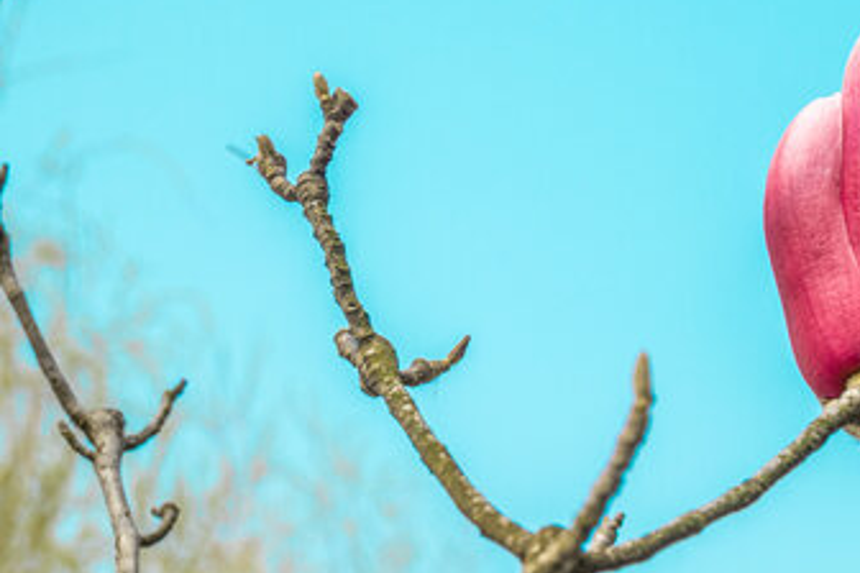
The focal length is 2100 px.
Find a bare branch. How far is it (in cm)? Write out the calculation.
Pixel: (364, 333)
Edge pixels: (313, 78), (513, 553)
Size in pixels = √((513 − 313)² + (553 − 78)²) = 515 px
Actual size ≈ 11.2 cm
Depth = focal length × actual size / size in pixels = 2100 × 11.2 / 515 = 45.7 cm
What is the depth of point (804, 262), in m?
0.505
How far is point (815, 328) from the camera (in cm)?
51.0
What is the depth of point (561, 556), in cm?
35.4
